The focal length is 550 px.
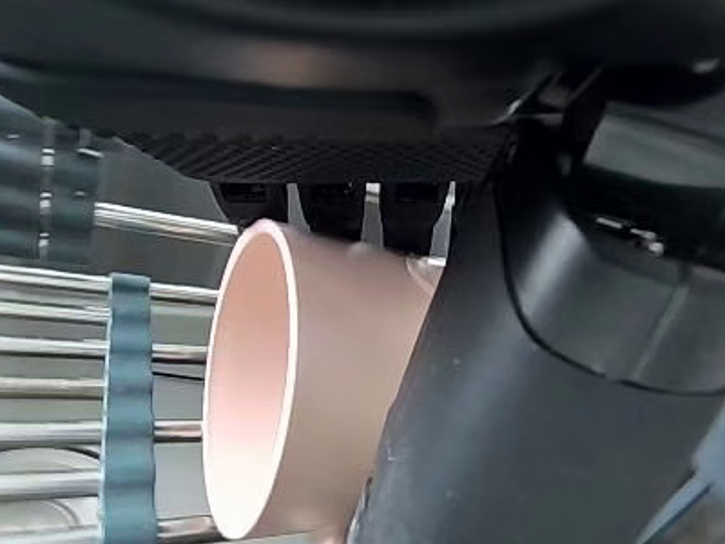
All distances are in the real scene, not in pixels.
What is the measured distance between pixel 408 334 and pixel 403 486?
3.9cm

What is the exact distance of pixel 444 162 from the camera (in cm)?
9.2

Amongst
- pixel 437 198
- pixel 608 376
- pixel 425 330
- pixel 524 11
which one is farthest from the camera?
pixel 437 198

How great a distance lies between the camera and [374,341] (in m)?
0.122

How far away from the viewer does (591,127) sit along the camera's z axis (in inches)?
2.50

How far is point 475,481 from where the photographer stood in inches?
3.25

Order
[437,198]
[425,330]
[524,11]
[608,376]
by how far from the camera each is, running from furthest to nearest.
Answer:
[437,198] → [425,330] → [608,376] → [524,11]

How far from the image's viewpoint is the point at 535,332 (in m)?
0.069

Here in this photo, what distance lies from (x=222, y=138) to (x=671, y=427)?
0.078 m

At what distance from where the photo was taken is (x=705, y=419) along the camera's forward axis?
0.073 m

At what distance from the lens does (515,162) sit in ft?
0.251

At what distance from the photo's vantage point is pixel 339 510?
12.6 cm

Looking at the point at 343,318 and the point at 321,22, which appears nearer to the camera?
the point at 321,22

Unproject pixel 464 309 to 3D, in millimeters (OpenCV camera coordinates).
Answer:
(15, 6, 80)

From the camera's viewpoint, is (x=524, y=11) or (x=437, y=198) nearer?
(x=524, y=11)

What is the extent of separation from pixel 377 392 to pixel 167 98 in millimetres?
77

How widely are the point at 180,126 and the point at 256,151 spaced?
26mm

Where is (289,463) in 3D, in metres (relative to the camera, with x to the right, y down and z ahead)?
(-0.016, 0.041, 0.116)

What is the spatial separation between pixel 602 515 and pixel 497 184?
2.09 inches

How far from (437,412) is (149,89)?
60 millimetres

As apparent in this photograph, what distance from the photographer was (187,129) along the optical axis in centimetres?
7.1

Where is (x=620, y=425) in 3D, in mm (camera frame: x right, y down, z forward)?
(35, 21, 73)

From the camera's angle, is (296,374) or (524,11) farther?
(296,374)
